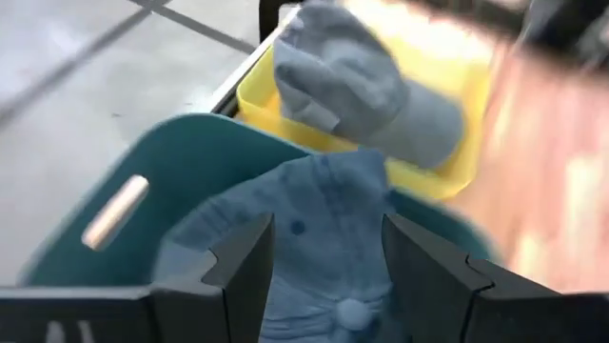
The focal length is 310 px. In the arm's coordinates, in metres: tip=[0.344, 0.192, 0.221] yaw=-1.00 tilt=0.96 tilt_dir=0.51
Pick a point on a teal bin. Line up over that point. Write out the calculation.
Teal bin: pixel (202, 152)
Going straight down, the gripper lands at: (312, 291)
Gap right in the image ≈ -0.088 m
Gap up in the image ≈ 0.113 m
Image right, in the arm's axes = (cos(yaw), sin(yaw)) = (cos(-1.00), sin(-1.00)) = (0.540, -0.841)
Image up, in the arm's axes = (-sin(yaw), cos(yaw)) = (0.841, 0.540)
Move = gap right × image right + gap up × image up = -0.088 × (0.540, -0.841) + 0.113 × (0.841, 0.540) = (0.048, 0.135) m
Target = tip + move = (0.344, 0.192) + (0.048, 0.135) = (0.392, 0.327) m
Distance to move = √(0.048² + 0.135²) = 0.143 m
Already lined up (within 0.02 m)? 0.143 ≥ 0.02, so no
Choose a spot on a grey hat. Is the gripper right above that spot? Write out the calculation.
Grey hat: pixel (347, 94)
Going straight down, the gripper lands at: (312, 291)
Gap right in the image ≈ 0.040 m
Gap up in the image ≈ 0.194 m
Image right, in the arm's axes = (cos(yaw), sin(yaw)) = (cos(-1.00), sin(-1.00)) = (0.540, -0.841)
Image up, in the arm's axes = (-sin(yaw), cos(yaw)) = (0.841, 0.540)
Move = gap right × image right + gap up × image up = 0.040 × (0.540, -0.841) + 0.194 × (0.841, 0.540) = (0.185, 0.071) m
Target = tip + move = (0.344, 0.192) + (0.185, 0.071) = (0.529, 0.263) m
Distance to move = √(0.185² + 0.071²) = 0.198 m
Lined up (within 0.02 m)? 0.198 ≥ 0.02, so no
